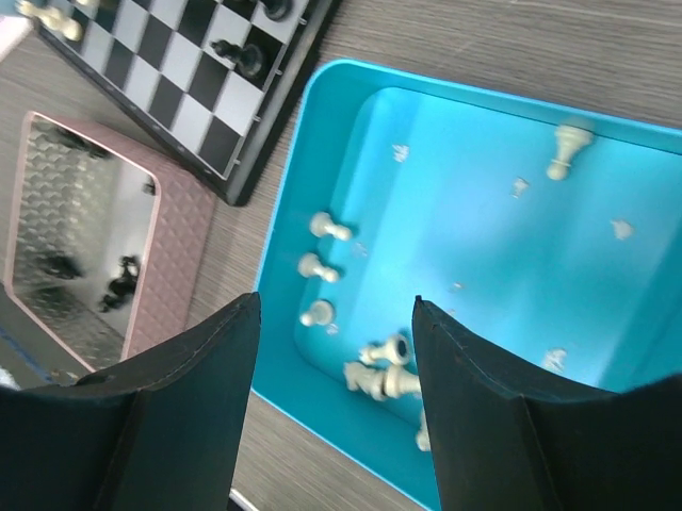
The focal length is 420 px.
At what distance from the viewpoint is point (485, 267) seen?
22.3 centimetres

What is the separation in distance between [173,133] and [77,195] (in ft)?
0.515

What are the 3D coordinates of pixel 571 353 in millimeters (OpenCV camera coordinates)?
(114, 49, 207)

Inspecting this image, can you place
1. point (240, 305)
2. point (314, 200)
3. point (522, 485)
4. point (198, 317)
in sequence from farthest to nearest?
point (198, 317) > point (314, 200) > point (240, 305) > point (522, 485)

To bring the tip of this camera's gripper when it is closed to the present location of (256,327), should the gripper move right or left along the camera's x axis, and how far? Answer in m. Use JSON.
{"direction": "left", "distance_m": 0.027}

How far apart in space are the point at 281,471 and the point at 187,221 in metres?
0.196

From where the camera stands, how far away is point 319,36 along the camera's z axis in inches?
9.71

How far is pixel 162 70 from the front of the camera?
30.4cm

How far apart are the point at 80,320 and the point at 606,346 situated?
1.354 ft

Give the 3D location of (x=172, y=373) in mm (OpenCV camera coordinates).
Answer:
(-32, 22, 78)

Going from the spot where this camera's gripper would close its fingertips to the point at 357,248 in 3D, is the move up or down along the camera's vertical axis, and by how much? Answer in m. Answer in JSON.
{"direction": "up", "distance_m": 0.022}

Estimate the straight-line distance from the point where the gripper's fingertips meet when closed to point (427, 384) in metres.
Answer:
0.044

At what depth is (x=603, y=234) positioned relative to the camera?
19.5 cm

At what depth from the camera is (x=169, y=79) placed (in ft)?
0.987

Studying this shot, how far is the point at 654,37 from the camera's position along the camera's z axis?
181mm

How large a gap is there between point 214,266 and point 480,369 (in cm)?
26.8

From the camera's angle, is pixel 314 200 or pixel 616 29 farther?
pixel 314 200

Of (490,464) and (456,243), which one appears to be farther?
(456,243)

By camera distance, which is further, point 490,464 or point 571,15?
point 571,15

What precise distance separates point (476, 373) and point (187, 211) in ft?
0.844

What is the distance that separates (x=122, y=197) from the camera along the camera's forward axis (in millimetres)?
360

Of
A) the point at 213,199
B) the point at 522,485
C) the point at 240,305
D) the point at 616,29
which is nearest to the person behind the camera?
the point at 522,485

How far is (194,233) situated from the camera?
1.010 feet

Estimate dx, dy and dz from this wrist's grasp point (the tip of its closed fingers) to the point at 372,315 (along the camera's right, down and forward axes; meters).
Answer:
(0.021, 0.019, 0.108)

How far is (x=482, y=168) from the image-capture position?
218 mm

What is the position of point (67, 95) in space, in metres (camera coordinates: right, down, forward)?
(-0.261, -0.152, 0.391)

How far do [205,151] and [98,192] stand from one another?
15.2 cm
